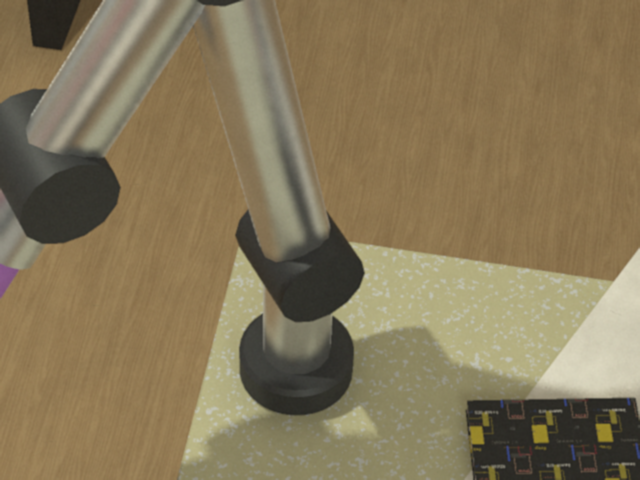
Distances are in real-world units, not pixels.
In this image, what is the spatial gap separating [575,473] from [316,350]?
23.5 centimetres

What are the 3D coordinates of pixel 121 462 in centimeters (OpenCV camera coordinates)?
(-24.8, 27.8, 228.0)

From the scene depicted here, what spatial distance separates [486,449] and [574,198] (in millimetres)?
1124

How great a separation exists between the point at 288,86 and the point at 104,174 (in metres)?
0.141

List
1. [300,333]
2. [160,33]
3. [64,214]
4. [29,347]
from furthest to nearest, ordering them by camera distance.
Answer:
[29,347], [300,333], [64,214], [160,33]

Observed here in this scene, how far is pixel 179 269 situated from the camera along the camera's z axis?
8.146ft

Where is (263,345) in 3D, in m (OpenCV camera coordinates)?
(-0.048, 0.089, 1.540)

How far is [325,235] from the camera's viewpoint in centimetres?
141.4

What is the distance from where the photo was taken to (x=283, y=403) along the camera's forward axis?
1.528 metres

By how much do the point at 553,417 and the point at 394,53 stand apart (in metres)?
1.310

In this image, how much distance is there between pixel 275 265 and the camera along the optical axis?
55.86 inches

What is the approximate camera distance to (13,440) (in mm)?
2297

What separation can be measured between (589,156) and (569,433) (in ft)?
3.828

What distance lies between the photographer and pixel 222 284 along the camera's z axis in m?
2.468

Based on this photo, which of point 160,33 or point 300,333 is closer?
point 160,33

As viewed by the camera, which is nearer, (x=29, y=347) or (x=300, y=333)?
(x=300, y=333)

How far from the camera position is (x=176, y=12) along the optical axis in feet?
3.811

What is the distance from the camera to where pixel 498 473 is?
149.5cm

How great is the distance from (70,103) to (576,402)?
1.820 ft

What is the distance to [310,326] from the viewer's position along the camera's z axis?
4.864ft

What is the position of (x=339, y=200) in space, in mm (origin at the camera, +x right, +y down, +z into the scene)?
(27, -56, 2572)

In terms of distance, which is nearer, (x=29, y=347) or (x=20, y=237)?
(x=20, y=237)

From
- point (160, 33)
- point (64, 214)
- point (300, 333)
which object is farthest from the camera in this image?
point (300, 333)
